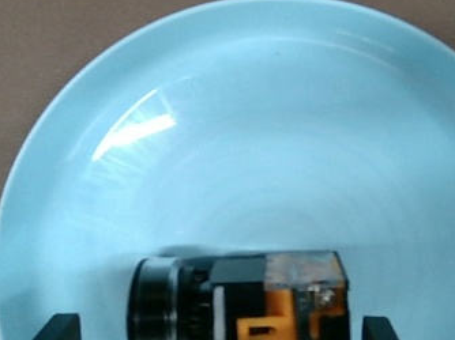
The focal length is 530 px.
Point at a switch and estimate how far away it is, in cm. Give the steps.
Position in the image: (251, 316)
Edge pixels: (127, 322), (349, 314)
Span in pixels = sqrt((349 - 127)**2 + (322 - 314)**2) = 222 px
Actual span ~ 6.6 cm
Distance = focal length * actual span / span in pixels = 530 * 6.6 / 222 = 15.8 cm
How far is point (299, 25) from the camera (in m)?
0.17
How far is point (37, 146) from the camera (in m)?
0.17
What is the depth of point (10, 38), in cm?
18.3
